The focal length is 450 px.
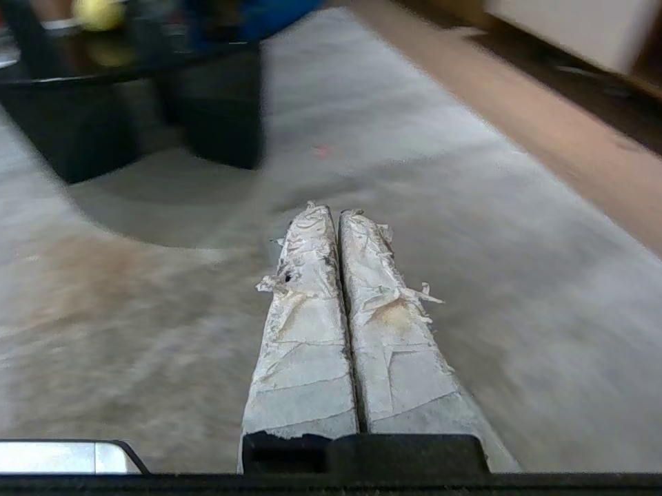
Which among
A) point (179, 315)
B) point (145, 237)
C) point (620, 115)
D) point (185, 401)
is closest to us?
point (185, 401)

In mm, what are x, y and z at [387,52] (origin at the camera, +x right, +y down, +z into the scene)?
(213, -758, 1734)

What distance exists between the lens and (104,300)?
89.5 cm

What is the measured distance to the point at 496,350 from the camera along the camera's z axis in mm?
829

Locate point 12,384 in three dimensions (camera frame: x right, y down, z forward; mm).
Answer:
(-586, 252, 761)

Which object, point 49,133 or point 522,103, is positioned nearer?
point 49,133

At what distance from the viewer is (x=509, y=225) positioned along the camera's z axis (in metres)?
1.06

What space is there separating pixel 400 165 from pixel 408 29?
3.227 feet

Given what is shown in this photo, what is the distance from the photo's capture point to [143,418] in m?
0.73

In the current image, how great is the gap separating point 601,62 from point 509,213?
688mm

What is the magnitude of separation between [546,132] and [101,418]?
53.35 inches

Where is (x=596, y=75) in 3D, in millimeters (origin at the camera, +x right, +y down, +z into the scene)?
(906, -594, 1592)

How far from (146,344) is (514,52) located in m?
1.67

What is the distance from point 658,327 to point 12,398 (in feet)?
3.92

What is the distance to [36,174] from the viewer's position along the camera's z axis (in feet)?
3.94

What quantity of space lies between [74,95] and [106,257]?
0.39 metres

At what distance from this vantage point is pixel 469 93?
1.52 m

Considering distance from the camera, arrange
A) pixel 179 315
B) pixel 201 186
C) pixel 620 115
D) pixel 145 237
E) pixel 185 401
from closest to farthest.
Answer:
1. pixel 185 401
2. pixel 179 315
3. pixel 145 237
4. pixel 201 186
5. pixel 620 115

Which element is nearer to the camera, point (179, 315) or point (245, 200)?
point (179, 315)

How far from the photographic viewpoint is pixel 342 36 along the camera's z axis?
6.040 feet

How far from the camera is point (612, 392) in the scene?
778 millimetres

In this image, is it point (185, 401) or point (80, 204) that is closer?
point (185, 401)

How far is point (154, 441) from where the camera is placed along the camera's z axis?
0.70m
